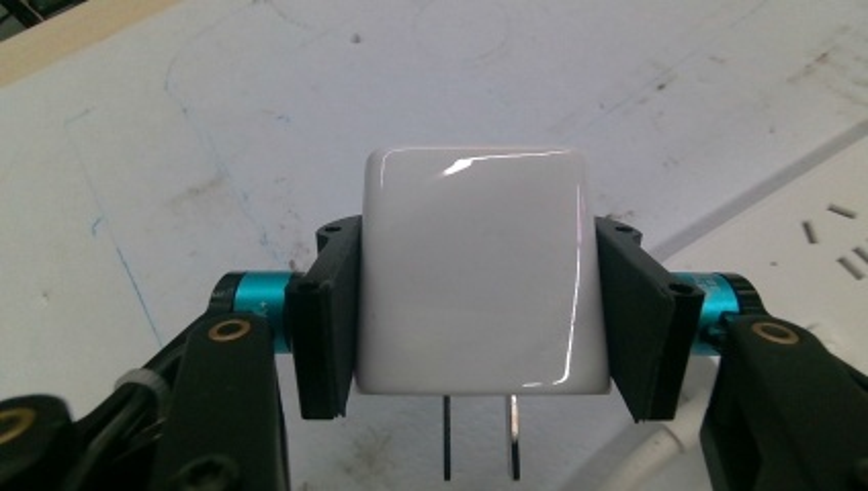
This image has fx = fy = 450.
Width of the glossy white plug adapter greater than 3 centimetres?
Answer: yes
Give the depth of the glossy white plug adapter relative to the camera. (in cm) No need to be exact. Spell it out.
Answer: seven centimetres
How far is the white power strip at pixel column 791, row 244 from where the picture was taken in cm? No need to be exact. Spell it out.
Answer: fourteen centimetres
